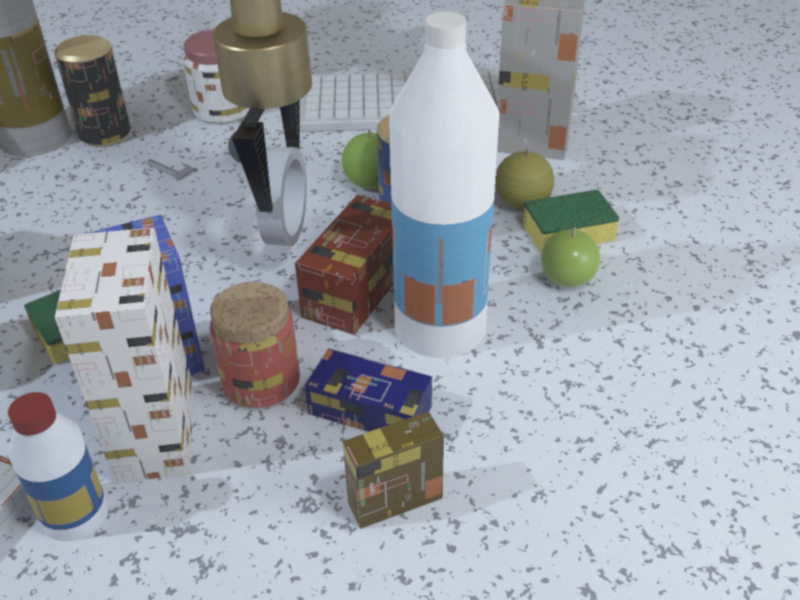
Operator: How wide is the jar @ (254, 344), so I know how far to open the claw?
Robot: 6.8 cm
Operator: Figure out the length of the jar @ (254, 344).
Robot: 11.0 cm
